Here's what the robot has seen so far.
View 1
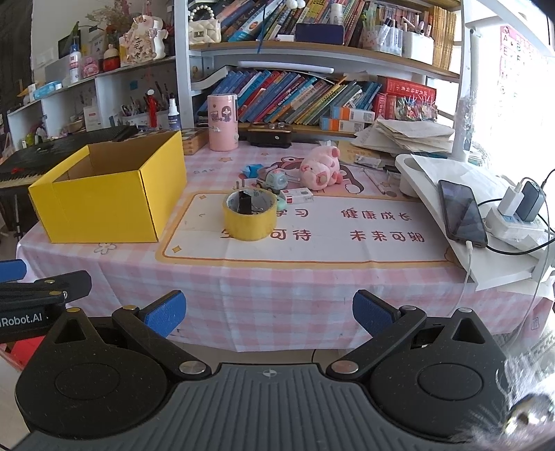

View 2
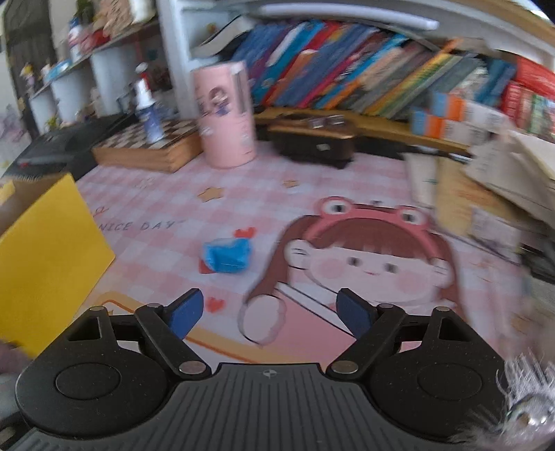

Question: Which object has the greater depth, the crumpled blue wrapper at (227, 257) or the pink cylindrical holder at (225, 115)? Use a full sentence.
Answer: For the crumpled blue wrapper at (227, 257) versus the pink cylindrical holder at (225, 115), the deeper object is the pink cylindrical holder.

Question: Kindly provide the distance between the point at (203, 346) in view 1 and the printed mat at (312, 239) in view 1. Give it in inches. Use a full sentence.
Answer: Measured point to point, the point at (203, 346) in view 1 and the printed mat at (312, 239) in view 1 are 10.5in apart.

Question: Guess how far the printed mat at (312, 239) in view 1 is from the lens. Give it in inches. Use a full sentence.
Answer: The camera is separated from the printed mat at (312, 239) in view 1 by 14.5in.

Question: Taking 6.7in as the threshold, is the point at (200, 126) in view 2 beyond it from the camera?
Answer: Yes.

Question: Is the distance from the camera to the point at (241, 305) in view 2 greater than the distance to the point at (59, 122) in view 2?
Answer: No.

